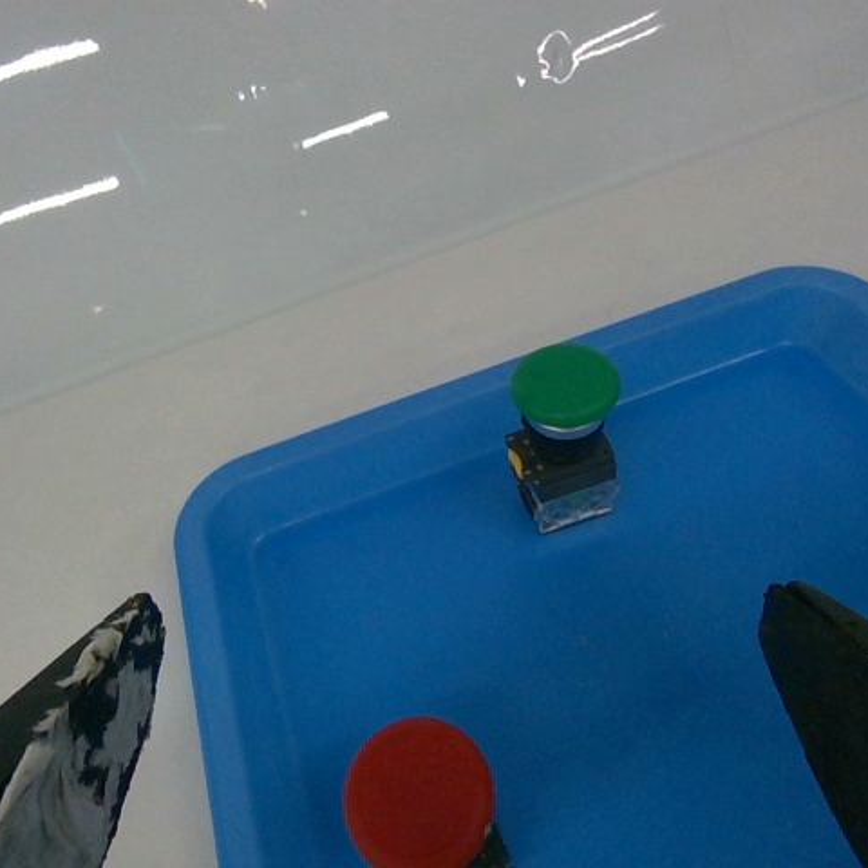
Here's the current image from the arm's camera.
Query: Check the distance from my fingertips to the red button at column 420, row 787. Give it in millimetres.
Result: ~100 millimetres
